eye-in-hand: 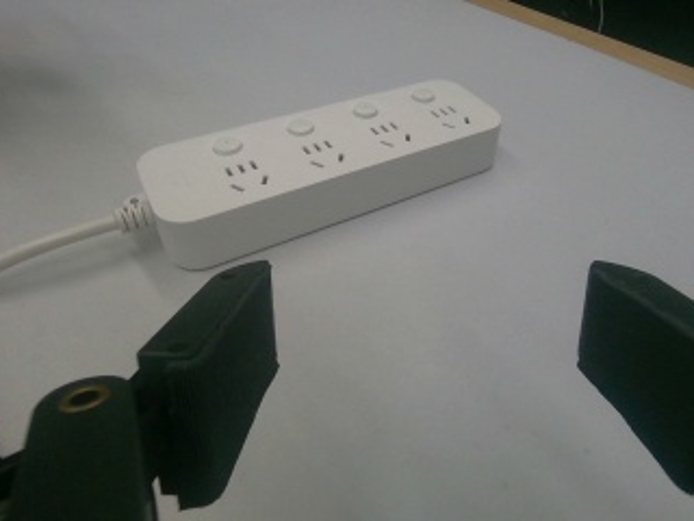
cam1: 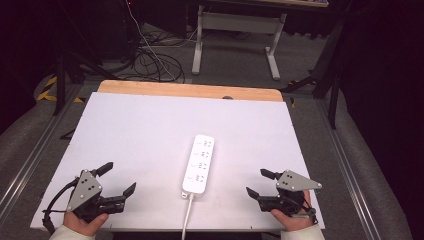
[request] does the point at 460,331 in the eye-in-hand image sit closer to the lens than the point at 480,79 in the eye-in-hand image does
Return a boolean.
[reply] true
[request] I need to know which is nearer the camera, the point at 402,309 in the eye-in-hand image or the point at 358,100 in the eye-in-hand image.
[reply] the point at 402,309 in the eye-in-hand image
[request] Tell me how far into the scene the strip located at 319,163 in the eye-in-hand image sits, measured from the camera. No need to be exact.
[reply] 0.25 metres
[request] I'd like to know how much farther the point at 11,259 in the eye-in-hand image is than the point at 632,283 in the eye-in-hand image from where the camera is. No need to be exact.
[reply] 0.13 metres
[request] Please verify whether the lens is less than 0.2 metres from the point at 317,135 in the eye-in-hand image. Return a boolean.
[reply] false
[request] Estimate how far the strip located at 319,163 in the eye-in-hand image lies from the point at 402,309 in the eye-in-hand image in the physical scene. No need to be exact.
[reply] 0.09 metres
